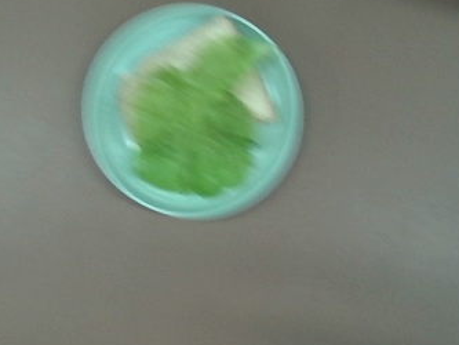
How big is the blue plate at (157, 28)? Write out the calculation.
Physical span ≈ 20.6 cm
Edges: (83, 111), (302, 111)
Span in the image = 302 - 83 = 219 px
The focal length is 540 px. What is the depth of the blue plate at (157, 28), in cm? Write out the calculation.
Depth = focal length · physical span / span in the image = 540 · 20.6 / 219 = 50.8 cm
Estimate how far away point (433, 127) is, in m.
0.515
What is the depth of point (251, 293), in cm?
52.0
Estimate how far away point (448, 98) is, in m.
0.515
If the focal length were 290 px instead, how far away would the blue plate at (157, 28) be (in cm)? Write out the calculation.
Depth = focal length · physical span / span in the image = 290 · 20.6 / 219 = 27.3 cm
